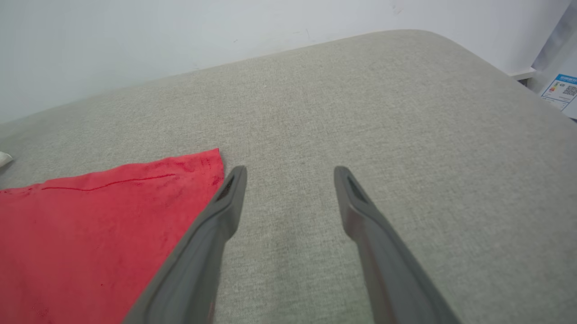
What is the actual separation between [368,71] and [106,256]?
0.313 metres

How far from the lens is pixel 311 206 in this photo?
16.3 centimetres

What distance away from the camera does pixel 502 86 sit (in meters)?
0.221

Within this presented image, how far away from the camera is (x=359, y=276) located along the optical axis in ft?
0.434

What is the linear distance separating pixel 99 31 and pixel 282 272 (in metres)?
0.601

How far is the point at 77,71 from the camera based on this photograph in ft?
1.620

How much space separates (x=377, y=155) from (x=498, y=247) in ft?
0.315

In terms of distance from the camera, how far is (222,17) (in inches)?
18.11

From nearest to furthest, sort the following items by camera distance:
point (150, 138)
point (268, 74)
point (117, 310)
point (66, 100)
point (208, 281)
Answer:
point (208, 281) < point (117, 310) < point (150, 138) < point (268, 74) < point (66, 100)

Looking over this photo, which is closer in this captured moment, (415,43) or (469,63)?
(469,63)

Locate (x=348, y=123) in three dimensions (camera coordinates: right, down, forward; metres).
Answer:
(0.058, -0.034, 0.212)

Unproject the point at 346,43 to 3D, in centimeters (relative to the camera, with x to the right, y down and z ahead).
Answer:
(9.1, -17.7, 33.6)

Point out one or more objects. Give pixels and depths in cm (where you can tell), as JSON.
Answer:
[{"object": "code sticker", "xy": [561, 92]}, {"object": "bare white wall", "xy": [180, 35], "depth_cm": 47.4}]

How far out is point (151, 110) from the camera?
28.8 centimetres

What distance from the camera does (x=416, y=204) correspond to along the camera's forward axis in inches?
6.04

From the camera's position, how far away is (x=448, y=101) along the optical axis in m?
0.215

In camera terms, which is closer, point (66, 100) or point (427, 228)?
point (427, 228)

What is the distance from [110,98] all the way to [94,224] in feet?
0.842
